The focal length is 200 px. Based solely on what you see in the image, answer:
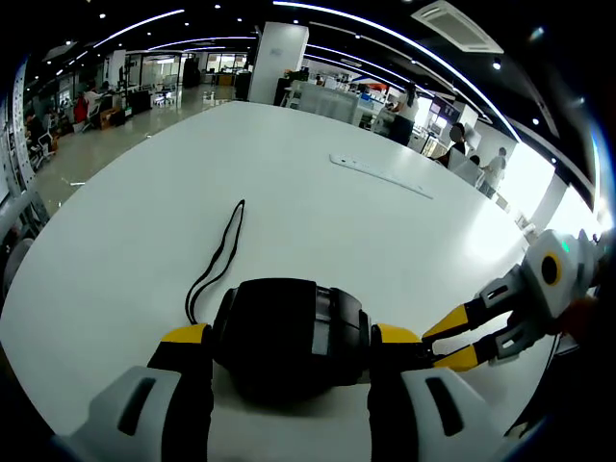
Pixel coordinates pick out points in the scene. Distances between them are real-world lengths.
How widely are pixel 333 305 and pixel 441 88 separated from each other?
23.197 feet

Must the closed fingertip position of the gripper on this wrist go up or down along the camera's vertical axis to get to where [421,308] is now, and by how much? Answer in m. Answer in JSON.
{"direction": "down", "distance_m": 0.027}

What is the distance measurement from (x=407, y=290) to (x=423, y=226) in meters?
0.18

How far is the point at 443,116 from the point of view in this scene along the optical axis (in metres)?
2.32

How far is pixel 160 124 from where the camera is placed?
2308 millimetres

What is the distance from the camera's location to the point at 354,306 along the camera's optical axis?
92 mm

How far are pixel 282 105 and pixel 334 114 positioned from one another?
1.62 metres

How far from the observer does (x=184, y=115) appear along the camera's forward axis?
2.74 metres

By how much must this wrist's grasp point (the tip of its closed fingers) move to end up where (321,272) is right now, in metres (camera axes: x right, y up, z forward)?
(0.019, 0.020, 0.087)

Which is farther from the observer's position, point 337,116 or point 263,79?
point 263,79

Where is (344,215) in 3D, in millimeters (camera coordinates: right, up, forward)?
(63, 28, 287)

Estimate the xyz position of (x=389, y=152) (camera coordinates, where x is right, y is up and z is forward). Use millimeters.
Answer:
(336, 310, 670)

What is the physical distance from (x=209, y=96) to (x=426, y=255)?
5673 mm

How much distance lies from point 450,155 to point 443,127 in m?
2.26

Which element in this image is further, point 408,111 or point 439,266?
point 408,111

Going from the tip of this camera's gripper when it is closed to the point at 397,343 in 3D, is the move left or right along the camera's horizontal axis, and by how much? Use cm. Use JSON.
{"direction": "right", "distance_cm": 4.5}

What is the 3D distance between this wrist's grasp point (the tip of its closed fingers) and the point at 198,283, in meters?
0.10

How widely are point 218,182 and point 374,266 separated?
24.1 centimetres

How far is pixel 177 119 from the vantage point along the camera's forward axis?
256.2cm

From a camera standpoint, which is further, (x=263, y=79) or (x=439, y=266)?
(x=263, y=79)

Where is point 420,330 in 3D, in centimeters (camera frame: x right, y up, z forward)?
(12.9, -10.3, 17.3)

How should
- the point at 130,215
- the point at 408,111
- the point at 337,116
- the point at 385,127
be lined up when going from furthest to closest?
the point at 385,127 > the point at 408,111 > the point at 337,116 > the point at 130,215

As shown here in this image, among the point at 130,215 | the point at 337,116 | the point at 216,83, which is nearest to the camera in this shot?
the point at 130,215

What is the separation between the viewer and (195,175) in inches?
10.79

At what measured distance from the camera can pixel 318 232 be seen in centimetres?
24.5

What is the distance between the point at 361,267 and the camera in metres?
0.22

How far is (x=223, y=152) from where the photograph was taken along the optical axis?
0.35 m
